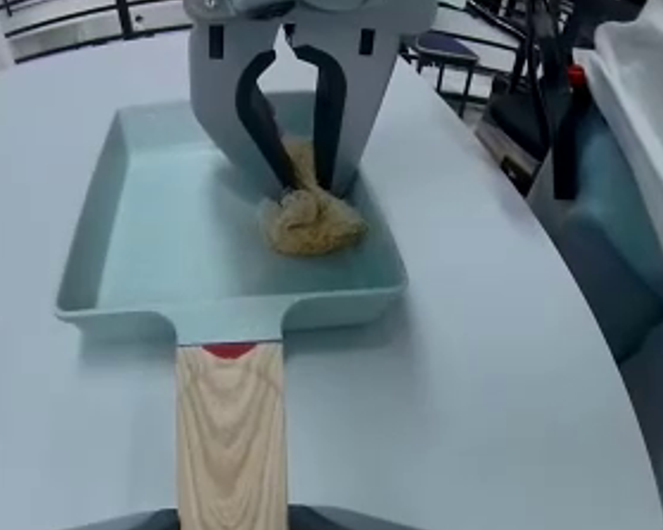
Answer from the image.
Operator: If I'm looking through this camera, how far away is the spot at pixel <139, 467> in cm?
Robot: The camera is 11.8 cm from the spot at pixel <139, 467>.
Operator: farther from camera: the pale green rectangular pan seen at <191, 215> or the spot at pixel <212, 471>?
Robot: I'd go with the pale green rectangular pan seen at <191, 215>.
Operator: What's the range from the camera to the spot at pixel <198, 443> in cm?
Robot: It's 9.1 cm away.
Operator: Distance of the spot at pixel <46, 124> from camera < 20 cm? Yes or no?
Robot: No
